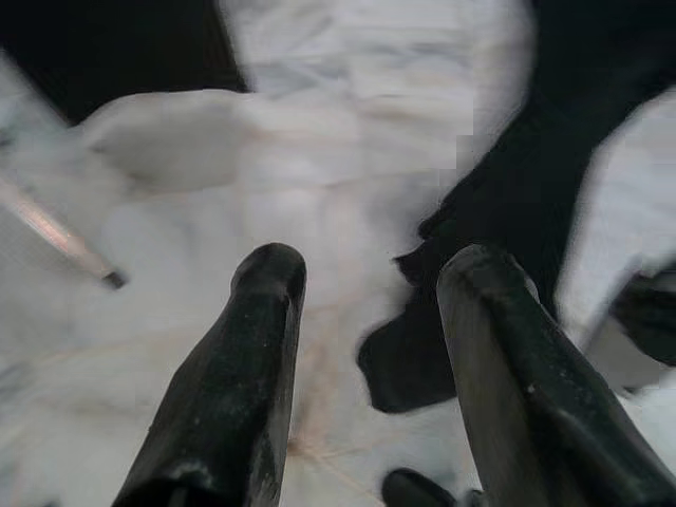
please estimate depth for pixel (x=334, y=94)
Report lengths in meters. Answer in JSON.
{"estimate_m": 0.975}
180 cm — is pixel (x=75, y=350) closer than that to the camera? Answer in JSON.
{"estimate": true}
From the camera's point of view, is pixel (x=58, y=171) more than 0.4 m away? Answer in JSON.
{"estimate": true}
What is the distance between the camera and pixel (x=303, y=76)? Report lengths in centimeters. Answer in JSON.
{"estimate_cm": 100.4}
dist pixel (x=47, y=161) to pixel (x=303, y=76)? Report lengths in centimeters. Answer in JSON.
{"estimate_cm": 61.0}
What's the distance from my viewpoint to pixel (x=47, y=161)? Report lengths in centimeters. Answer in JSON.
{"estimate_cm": 91.8}
